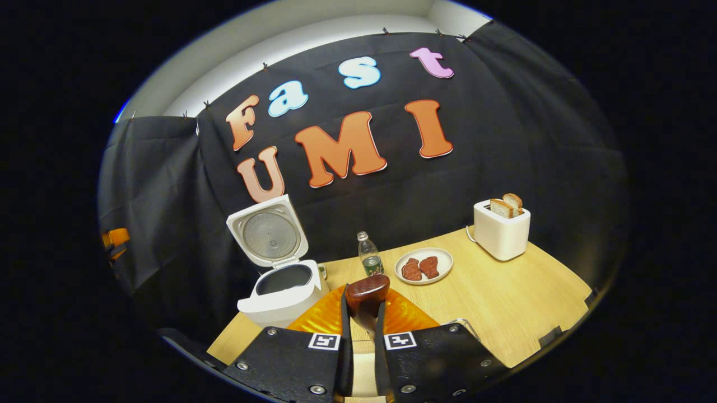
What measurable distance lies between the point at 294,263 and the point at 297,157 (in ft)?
1.758

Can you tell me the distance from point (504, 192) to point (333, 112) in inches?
38.33

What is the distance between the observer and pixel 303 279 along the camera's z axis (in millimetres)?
493

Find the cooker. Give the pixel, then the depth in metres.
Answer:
(284, 292), 0.342 metres

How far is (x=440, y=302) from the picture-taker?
386 millimetres

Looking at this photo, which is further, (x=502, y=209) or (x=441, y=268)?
(x=441, y=268)

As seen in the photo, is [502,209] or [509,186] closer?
[502,209]

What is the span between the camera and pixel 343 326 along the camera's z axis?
0.080 m

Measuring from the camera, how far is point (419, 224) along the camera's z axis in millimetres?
821

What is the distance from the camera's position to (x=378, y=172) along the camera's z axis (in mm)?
775

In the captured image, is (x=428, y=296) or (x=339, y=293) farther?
(x=428, y=296)

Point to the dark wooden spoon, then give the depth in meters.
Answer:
(367,292), 0.105 meters

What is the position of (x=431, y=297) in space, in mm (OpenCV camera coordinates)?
(196, 293, 418)

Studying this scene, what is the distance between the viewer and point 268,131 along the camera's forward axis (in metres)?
0.762

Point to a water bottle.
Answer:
(368, 259)

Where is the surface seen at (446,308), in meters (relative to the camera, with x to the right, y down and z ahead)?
(0.217, 0.299, 0.356)

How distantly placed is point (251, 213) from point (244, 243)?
0.124 meters

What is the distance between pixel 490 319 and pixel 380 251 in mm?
659

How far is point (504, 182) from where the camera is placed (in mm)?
720

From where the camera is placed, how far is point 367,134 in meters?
0.729

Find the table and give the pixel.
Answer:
[521,302]
